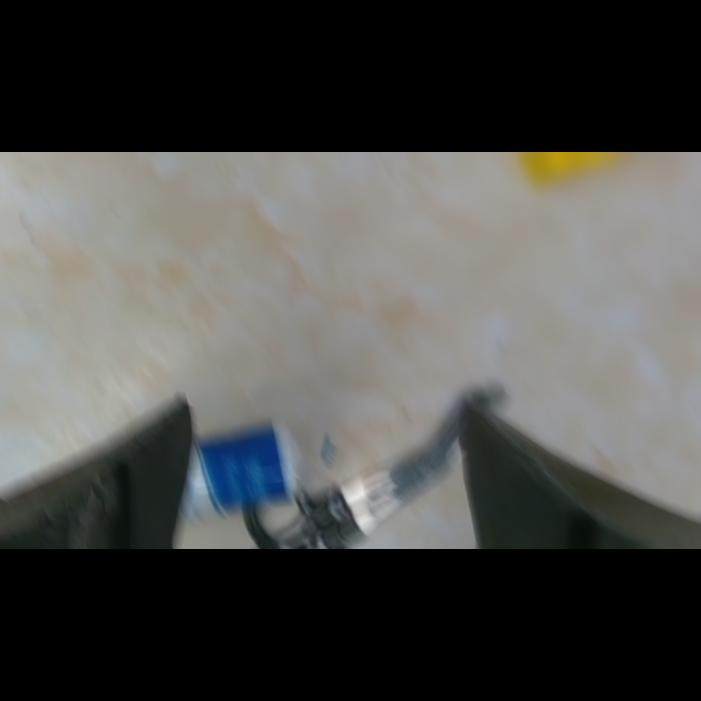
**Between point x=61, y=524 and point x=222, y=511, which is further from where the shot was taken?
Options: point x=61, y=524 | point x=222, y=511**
point x=222, y=511

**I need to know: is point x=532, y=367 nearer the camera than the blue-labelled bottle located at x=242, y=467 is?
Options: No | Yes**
No

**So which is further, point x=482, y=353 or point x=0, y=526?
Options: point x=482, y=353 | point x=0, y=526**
point x=482, y=353

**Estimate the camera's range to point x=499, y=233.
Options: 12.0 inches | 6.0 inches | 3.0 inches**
12.0 inches

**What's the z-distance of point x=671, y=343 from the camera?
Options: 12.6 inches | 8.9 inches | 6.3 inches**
12.6 inches

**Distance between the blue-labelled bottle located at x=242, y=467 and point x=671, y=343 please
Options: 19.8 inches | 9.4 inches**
9.4 inches

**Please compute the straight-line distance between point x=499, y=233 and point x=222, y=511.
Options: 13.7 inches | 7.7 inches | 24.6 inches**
7.7 inches

